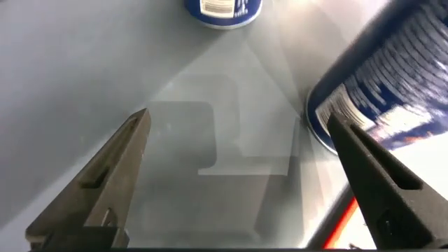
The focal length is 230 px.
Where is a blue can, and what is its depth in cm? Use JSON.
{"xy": [222, 14], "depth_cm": 16.6}
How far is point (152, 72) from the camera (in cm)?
16.9
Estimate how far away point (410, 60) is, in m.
0.085
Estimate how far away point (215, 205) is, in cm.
13.6
